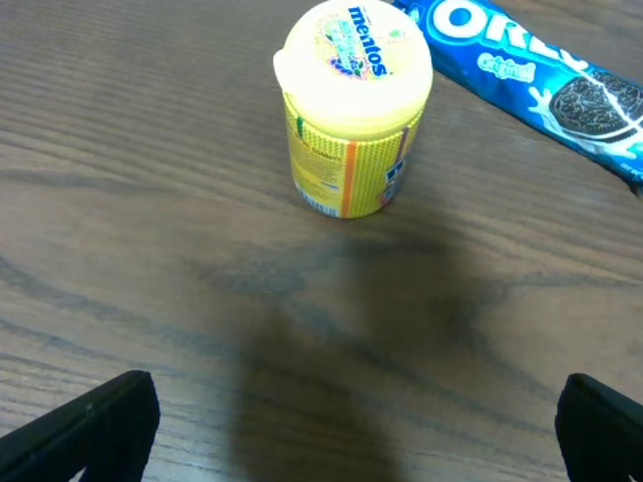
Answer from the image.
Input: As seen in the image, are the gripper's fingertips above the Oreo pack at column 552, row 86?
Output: No.
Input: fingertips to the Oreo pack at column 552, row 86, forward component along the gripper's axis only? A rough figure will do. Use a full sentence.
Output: Depth-wise, along the approach, the Oreo pack at column 552, row 86 lies in front of the fingers by 17cm.
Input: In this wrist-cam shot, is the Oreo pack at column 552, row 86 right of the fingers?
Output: yes
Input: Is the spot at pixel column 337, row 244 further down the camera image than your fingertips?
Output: No.
